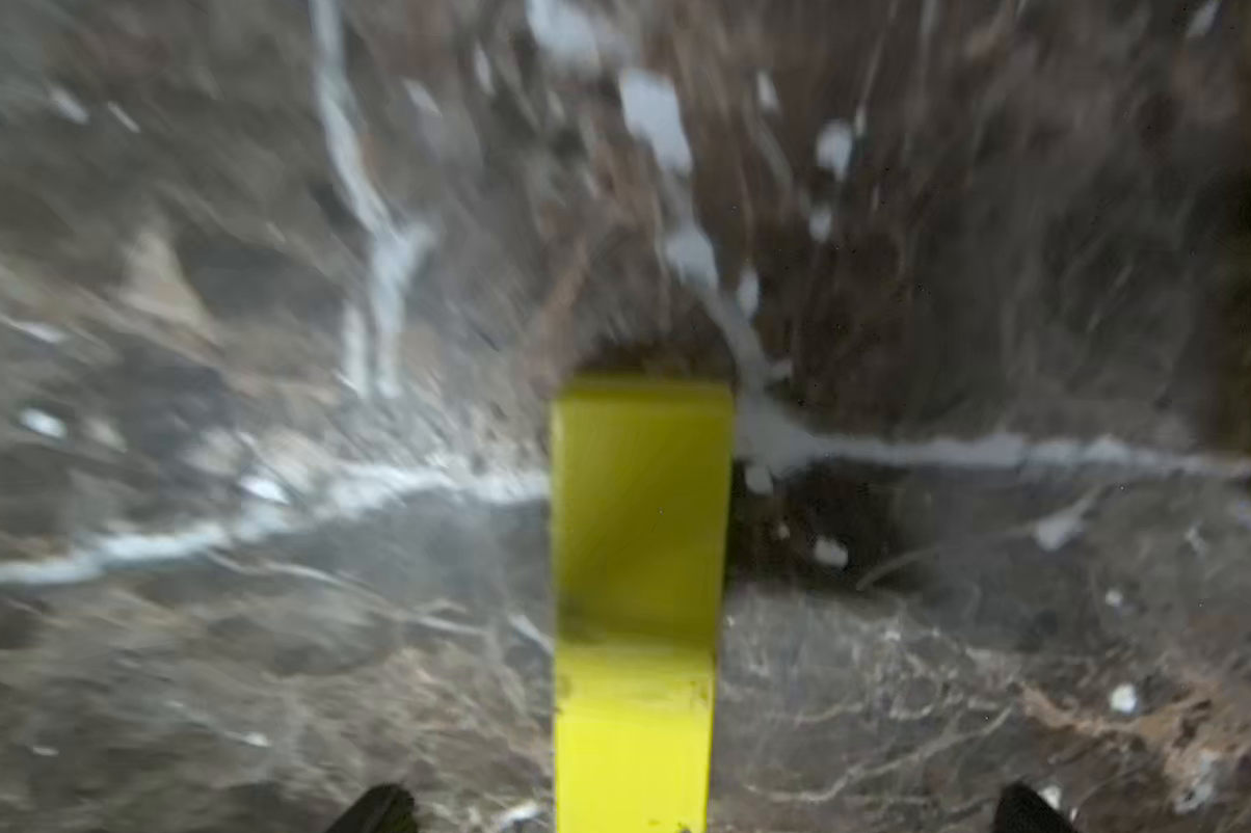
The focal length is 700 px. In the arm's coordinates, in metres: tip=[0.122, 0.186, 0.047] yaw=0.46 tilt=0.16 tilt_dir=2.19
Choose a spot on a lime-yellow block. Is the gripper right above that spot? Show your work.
Lime-yellow block: at (639, 618)
Spot straight below the gripper: (705, 667)
Gap right in the image ≈ -0.011 m
Gap up in the image ≈ 0.009 m
Image right, in the arm's axes = (cos(yaw), sin(yaw)) = (cos(0.46), sin(0.46)) = (0.896, 0.444)
Image up, in the arm's axes = (-sin(yaw), cos(yaw)) = (-0.444, 0.896)
Move = gap right × image right + gap up × image up = -0.011 × (0.896, 0.444) + 0.009 × (-0.444, 0.896) = (-0.014, 0.003) m
Goal = tip + move = (0.122, 0.186) + (-0.014, 0.003) = (0.108, 0.189) m
Length of the move = √((-0.014)² + 0.003²) = 0.014 m
Lined up (within 0.02 m)? 0.014 < 0.02, so yes
